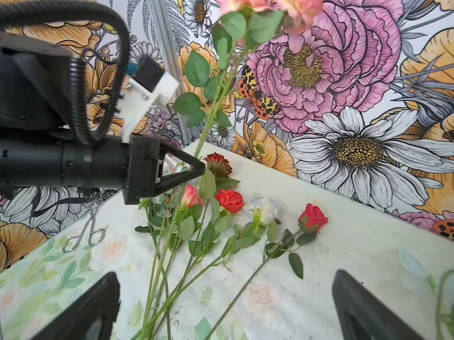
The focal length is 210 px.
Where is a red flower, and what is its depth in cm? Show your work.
Pixel: (229, 199)
Edge pixels: (220, 191), (241, 208)
Size in the image = sqrt((241 - 220)^2 + (208 - 191)^2) = 27 px
True size: about 6.9 cm
Depth = focal length * true size / size in the image = 210 * 6.9 / 27 = 53.7 cm
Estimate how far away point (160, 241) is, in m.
0.53
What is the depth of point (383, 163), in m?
0.48
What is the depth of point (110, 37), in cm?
60.6
